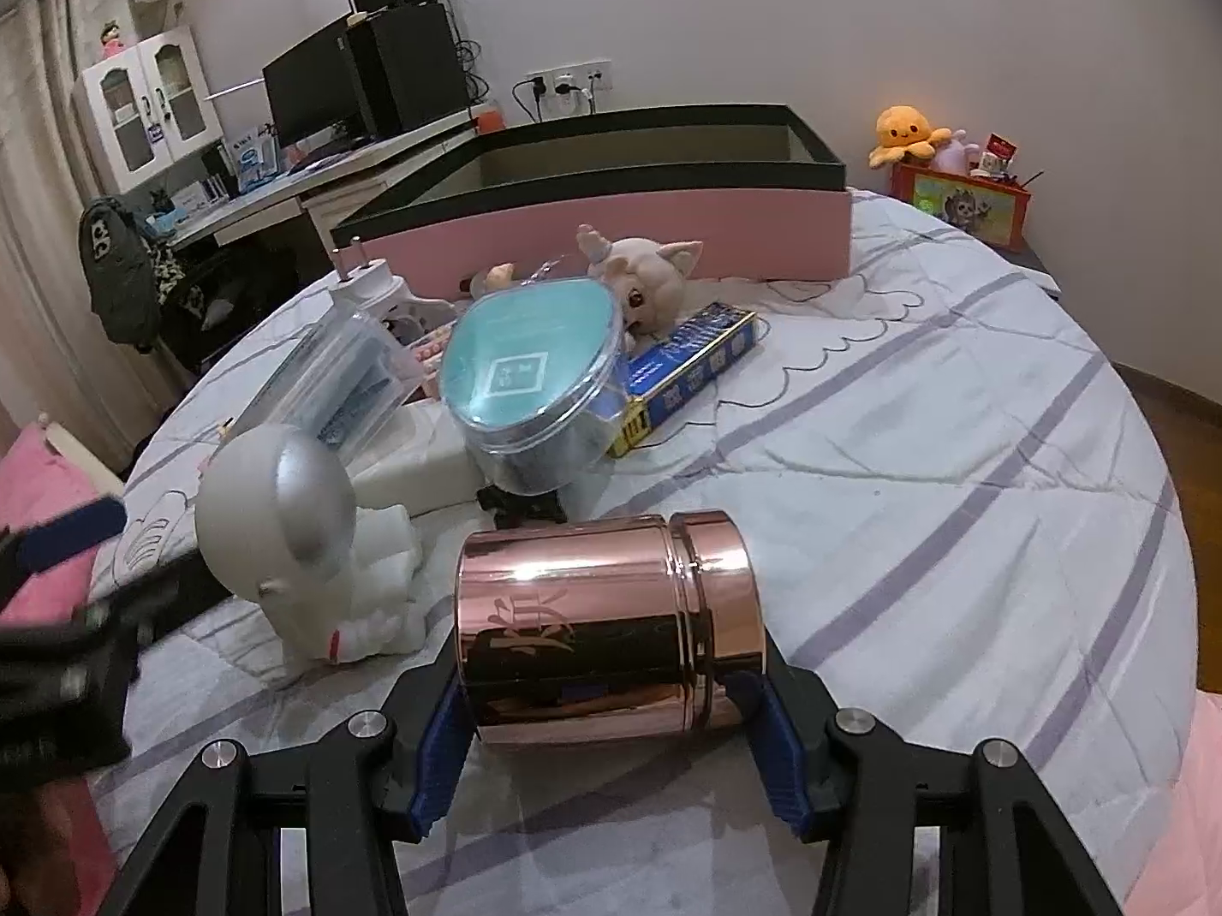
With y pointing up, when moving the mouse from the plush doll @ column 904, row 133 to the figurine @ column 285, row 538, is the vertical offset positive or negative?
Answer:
negative
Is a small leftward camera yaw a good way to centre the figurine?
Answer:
yes
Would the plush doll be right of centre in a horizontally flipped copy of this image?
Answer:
no
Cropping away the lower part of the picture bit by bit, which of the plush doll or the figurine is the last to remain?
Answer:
the plush doll
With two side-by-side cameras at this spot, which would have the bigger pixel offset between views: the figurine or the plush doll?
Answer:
the figurine
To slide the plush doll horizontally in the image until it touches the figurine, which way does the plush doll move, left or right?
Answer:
left
